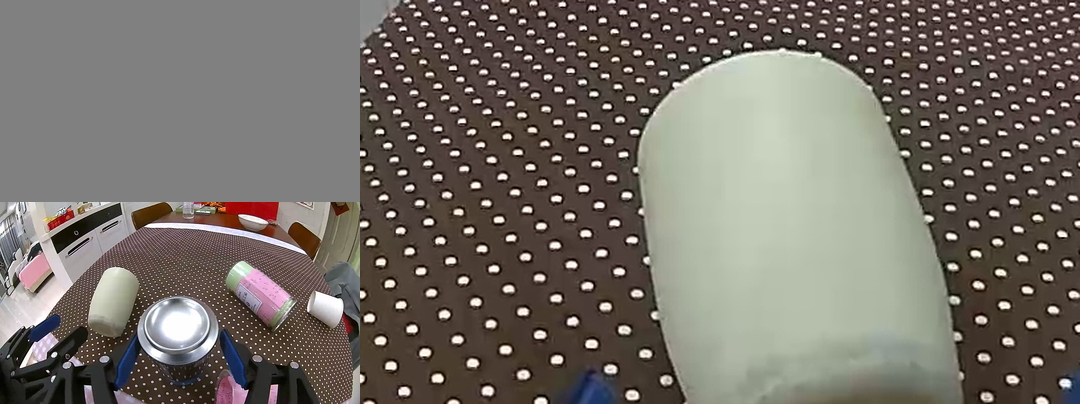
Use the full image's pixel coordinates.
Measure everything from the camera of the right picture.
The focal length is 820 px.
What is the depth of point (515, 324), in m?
0.246
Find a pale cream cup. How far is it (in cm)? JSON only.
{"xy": [793, 273], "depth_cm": 18.2}
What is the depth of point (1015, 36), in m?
0.444
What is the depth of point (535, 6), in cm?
41.9
